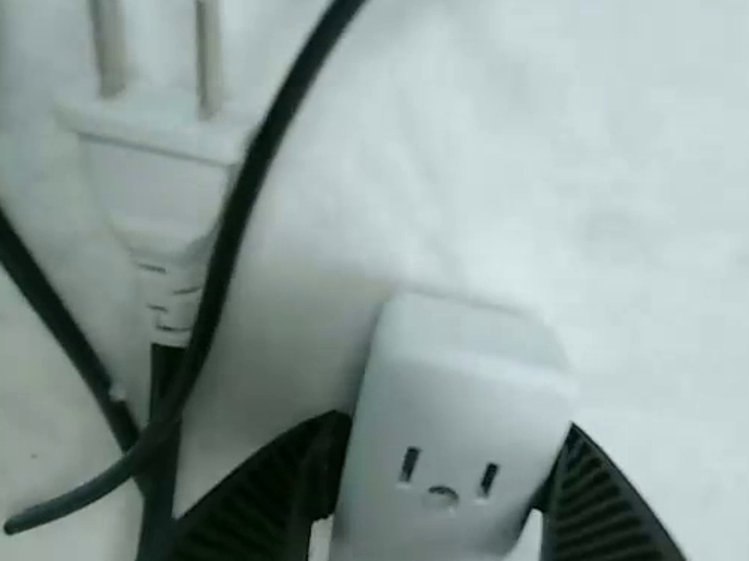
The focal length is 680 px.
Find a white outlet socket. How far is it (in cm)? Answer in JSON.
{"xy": [443, 440], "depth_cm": 11.2}
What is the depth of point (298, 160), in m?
0.113
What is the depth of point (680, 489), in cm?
13.9
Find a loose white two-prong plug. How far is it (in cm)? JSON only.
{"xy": [159, 141], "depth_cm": 10.8}
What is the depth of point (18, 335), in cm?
13.7
